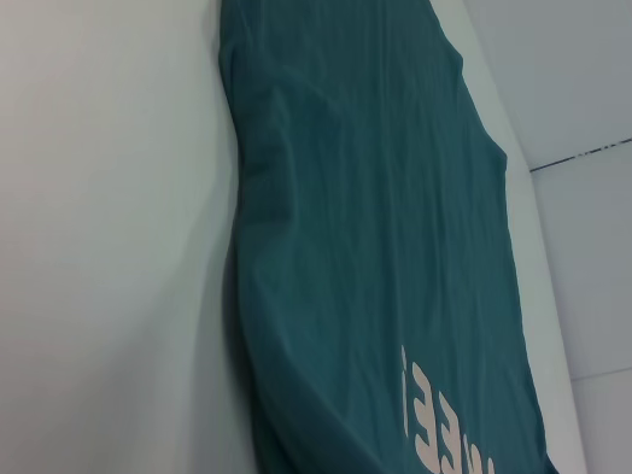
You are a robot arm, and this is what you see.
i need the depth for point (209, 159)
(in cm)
25.2 cm
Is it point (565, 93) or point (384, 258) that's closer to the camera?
Point (384, 258)
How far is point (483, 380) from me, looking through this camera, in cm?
51.9 cm
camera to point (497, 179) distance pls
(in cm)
81.3 cm
